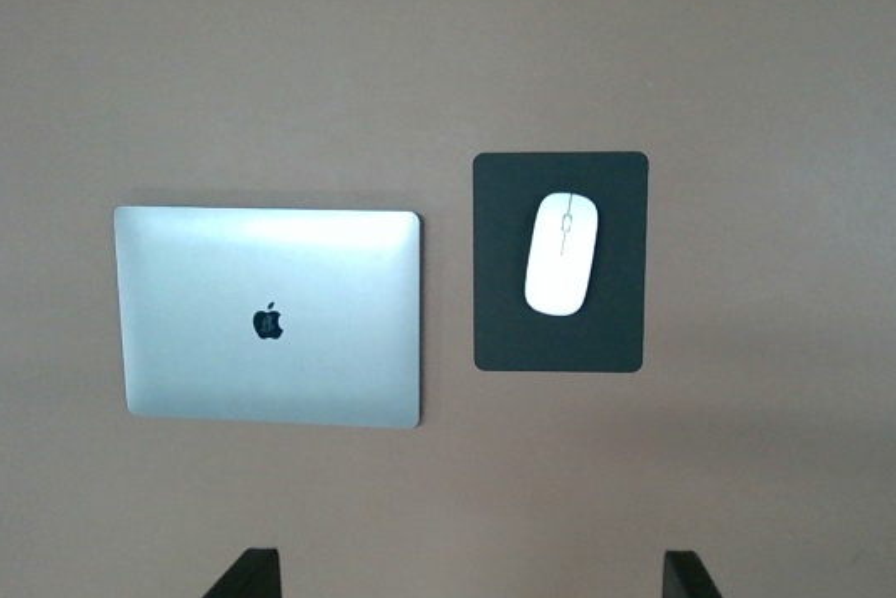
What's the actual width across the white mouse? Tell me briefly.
Somewhere near 5.7 cm.
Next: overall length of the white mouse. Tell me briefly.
It comes to about 11.3 cm.
